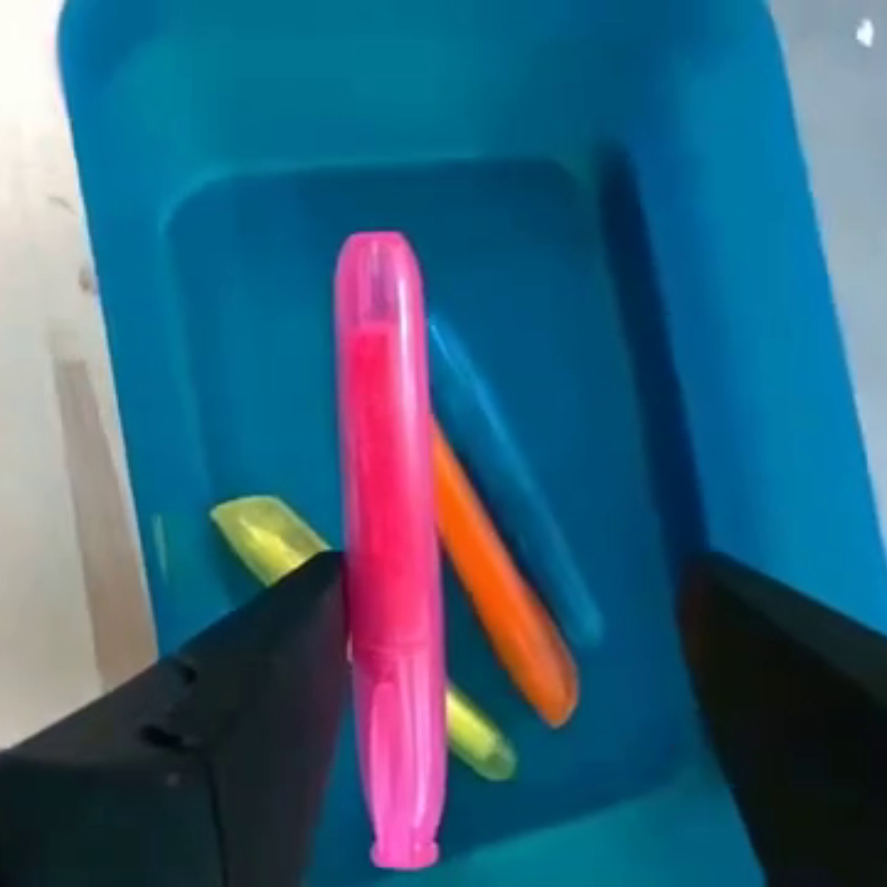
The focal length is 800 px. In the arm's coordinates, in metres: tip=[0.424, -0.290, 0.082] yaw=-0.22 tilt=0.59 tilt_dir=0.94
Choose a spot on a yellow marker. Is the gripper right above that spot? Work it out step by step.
Yellow marker: pixel (277, 548)
Where the gripper would land: (401, 583)
Gap right in the picture ≈ -0.030 m
Gap up in the picture ≈ 0.007 m
Picture right, in the arm's axes = (cos(yaw), sin(yaw)) = (cos(-0.22), sin(-0.22)) = (0.976, -0.218)
Picture up, in the arm's axes = (-sin(yaw), cos(yaw)) = (0.218, 0.976)
Move = gap right · picture right + gap up · picture up = -0.030 · (0.976, -0.218) + 0.007 · (0.218, 0.976) = (-0.028, 0.013) m
New position = tip + move = (0.424, -0.290) + (-0.028, 0.013) = (0.396, -0.277) m
Length of the move = √((-0.028)² + 0.013²) = 0.031 m
Lined up (within 0.02 m)? 0.031 ≥ 0.02, so no
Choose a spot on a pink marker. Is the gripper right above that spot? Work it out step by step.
Pink marker: pixel (380, 543)
Where the gripper would land: (401, 583)
Gap right in the picture ≈ -0.021 m
Gap up in the picture ≈ 0.005 m
Picture right, in the arm's axes = (cos(yaw), sin(yaw)) = (cos(-0.22), sin(-0.22)) = (0.976, -0.218)
Picture up, in the arm's axes = (-sin(yaw), cos(yaw)) = (0.218, 0.976)
Move = gap right · picture right + gap up · picture up = -0.021 · (0.976, -0.218) + 0.005 · (0.218, 0.976) = (-0.019, 0.009) m
New position = tip + move = (0.424, -0.290) + (-0.019, 0.009) = (0.405, -0.281) m
Length of the move = √((-0.019)² + 0.009²) = 0.021 m
Lined up (within 0.02 m)? 0.021 ≥ 0.02, so no
